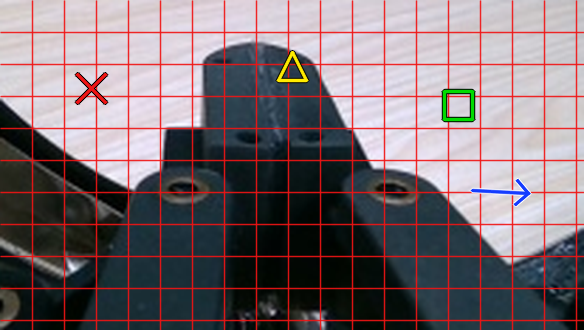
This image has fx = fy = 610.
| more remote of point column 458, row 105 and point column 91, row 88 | point column 458, row 105 |
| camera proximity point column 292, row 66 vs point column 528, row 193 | point column 292, row 66 |
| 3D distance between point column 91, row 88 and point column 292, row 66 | 8.9 inches |
